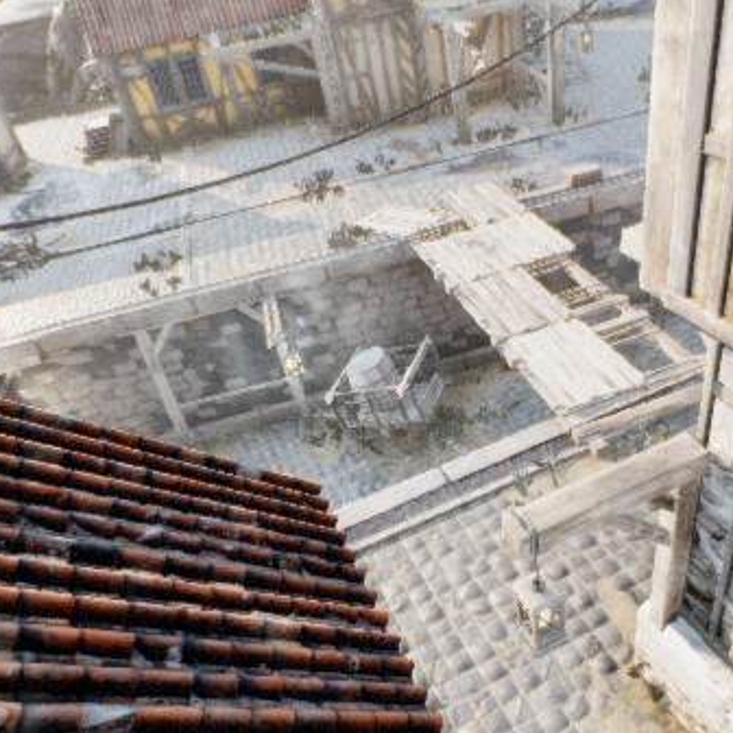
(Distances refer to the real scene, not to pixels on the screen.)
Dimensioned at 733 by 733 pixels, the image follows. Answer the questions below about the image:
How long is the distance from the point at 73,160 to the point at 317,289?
565 inches

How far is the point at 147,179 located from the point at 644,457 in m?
20.6

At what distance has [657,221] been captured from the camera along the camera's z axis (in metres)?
4.20

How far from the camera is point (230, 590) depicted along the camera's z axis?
350cm

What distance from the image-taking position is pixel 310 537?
4462mm

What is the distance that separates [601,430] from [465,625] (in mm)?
3367

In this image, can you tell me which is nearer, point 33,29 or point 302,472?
point 302,472

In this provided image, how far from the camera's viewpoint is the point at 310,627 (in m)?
3.55

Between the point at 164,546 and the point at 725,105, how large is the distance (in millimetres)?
3566

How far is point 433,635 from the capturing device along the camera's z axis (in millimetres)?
7192

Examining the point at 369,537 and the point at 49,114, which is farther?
the point at 49,114

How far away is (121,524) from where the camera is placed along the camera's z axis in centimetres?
355

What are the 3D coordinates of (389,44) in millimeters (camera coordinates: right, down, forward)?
(786, -9154, 21681)

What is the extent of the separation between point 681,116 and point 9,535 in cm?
388

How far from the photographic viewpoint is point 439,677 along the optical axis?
677 cm

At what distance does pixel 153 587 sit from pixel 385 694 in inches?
49.8

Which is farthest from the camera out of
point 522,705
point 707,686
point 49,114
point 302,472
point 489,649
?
point 49,114

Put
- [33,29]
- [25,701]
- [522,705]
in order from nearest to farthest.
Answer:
[25,701], [522,705], [33,29]

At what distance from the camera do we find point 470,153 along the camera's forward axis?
1906 cm

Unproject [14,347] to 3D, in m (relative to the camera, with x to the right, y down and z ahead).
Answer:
(-7.07, -0.24, 15.00)

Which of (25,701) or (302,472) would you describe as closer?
(25,701)

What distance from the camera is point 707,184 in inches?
146

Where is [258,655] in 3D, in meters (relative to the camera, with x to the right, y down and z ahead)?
(-0.50, 1.38, 3.20)
